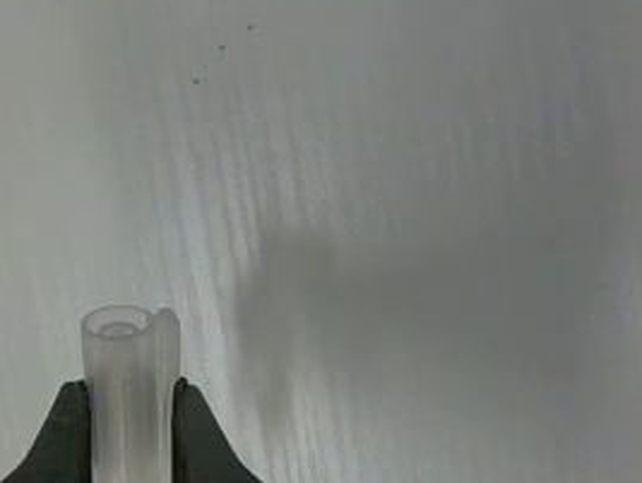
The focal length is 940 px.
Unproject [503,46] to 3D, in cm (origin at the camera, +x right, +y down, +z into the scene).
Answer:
(2.8, -3.0, 15.6)

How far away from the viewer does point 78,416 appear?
4.86 inches

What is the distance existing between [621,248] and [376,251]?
38 millimetres

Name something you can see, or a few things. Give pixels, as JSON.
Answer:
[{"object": "clear tubular cap", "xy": [126, 344]}]

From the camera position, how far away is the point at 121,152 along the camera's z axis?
0.577 ft

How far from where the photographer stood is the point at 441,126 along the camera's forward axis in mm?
160

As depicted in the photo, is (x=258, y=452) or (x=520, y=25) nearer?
(x=520, y=25)

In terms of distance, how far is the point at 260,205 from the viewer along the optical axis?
0.171m

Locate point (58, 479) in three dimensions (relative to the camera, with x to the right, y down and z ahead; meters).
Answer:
(-0.029, 0.026, 0.099)

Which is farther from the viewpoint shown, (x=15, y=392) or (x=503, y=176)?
(x=15, y=392)

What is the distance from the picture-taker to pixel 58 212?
0.597 feet

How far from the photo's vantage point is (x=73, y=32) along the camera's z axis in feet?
0.573

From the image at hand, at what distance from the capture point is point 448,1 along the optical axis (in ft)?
0.514

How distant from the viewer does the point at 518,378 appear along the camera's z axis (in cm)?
16.4

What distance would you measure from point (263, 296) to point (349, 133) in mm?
34

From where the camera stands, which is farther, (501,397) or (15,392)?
(15,392)
